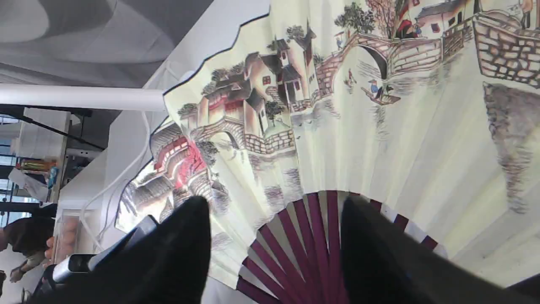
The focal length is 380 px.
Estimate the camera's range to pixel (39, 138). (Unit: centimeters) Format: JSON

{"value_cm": 196.1}

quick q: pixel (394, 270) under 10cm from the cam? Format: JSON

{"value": true}

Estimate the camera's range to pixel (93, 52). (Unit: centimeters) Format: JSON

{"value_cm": 182.1}

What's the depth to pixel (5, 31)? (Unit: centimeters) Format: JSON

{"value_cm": 164.9}

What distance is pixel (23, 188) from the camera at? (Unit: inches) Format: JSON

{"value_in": 82.4}

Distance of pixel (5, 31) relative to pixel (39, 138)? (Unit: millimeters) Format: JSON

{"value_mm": 561}

